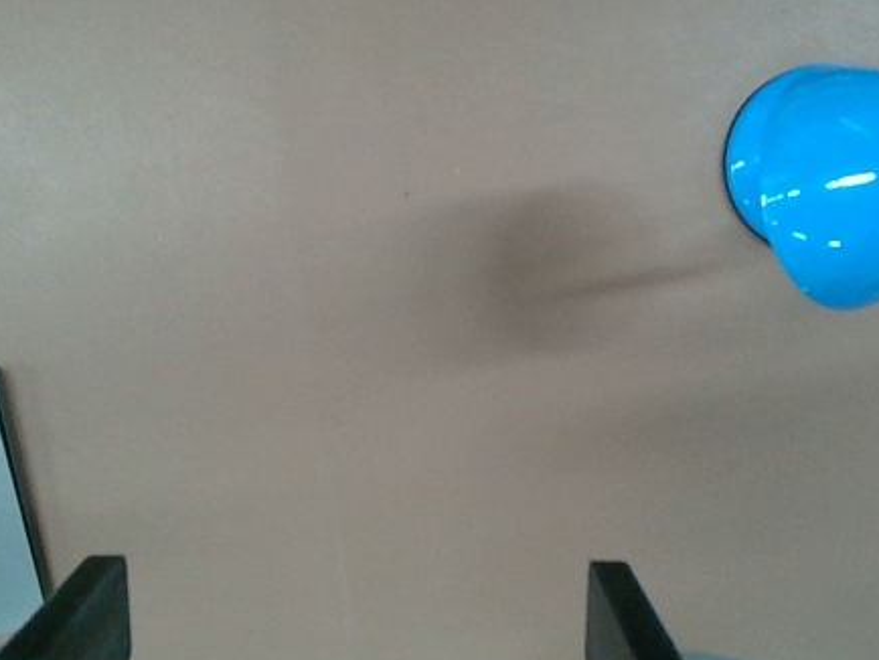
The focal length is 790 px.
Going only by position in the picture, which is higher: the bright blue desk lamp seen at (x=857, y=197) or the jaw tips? The bright blue desk lamp seen at (x=857, y=197)
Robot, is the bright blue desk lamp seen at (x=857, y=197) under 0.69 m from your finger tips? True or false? True
